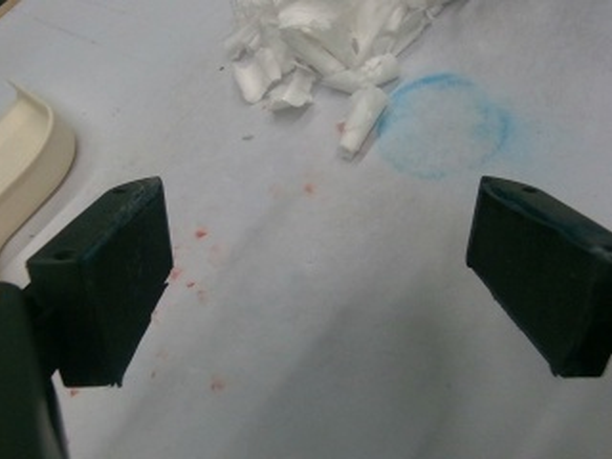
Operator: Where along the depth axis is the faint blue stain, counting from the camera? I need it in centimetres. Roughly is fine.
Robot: Depth: 15 cm.
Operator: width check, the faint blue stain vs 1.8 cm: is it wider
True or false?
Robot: True
